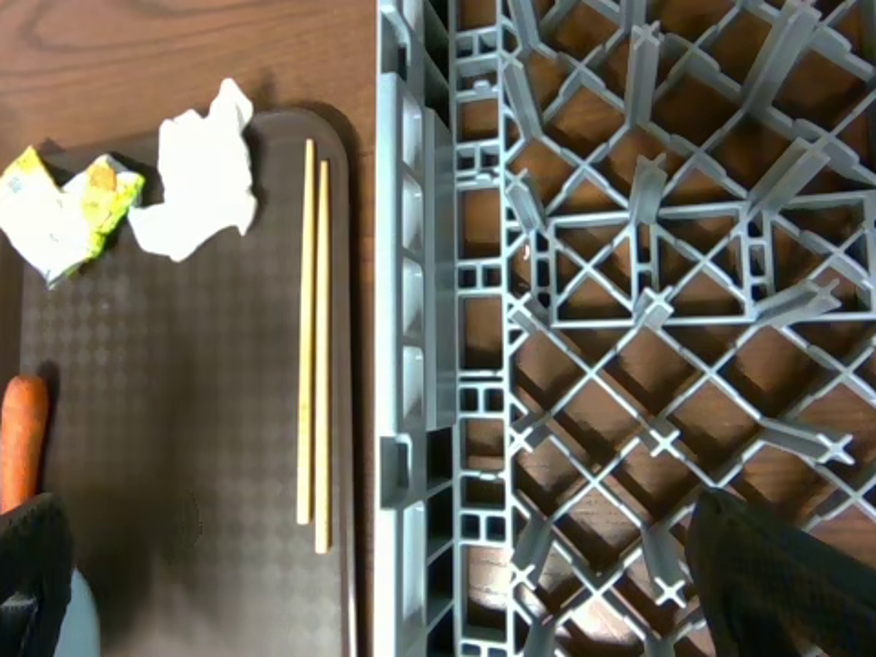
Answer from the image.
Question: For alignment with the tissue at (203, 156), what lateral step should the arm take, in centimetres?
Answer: left by 12.1

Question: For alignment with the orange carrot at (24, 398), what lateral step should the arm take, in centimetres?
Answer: left by 26.1

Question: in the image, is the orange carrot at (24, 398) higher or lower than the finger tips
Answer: higher

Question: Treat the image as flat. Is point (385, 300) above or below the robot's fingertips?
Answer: above

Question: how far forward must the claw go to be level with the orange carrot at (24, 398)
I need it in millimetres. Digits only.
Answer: 287

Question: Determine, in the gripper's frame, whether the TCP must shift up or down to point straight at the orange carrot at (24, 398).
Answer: down

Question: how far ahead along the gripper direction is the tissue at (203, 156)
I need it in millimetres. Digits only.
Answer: 320

